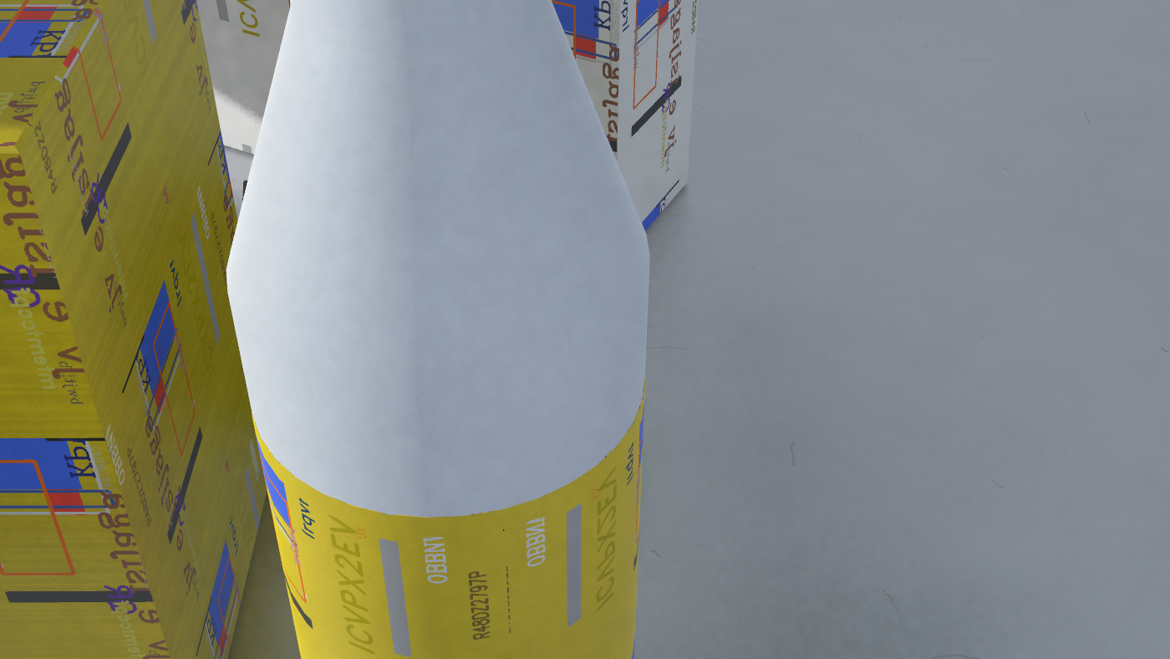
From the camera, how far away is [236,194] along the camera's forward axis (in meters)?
0.456

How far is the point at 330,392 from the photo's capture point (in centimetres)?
17.8

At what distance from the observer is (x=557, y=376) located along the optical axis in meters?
0.180

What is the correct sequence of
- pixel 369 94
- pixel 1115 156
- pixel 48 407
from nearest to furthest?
pixel 369 94 → pixel 48 407 → pixel 1115 156

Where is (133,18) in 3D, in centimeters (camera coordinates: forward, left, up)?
(24.4, 8.0, 5.5)

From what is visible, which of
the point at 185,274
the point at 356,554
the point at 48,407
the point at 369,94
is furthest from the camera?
the point at 185,274

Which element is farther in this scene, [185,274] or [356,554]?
[185,274]

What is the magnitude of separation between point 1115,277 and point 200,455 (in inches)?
11.06

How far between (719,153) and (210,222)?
224 millimetres

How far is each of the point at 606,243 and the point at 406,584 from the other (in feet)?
0.190

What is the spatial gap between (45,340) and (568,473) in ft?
0.286

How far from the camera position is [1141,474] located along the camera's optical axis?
1.171 ft

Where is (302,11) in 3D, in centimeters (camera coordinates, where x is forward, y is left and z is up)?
(16.4, 3.3, 3.8)

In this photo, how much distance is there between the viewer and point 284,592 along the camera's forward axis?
1.069 ft

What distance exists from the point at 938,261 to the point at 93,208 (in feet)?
0.917

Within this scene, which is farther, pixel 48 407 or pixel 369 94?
pixel 48 407

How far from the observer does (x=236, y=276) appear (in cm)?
18.6

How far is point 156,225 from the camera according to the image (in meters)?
0.258

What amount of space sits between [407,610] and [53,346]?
7.1 centimetres

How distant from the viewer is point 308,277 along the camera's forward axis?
17.3 cm

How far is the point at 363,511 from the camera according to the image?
0.624ft

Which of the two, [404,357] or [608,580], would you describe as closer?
[404,357]

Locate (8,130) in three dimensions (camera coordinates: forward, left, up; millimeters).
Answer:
(197, 82, 29)
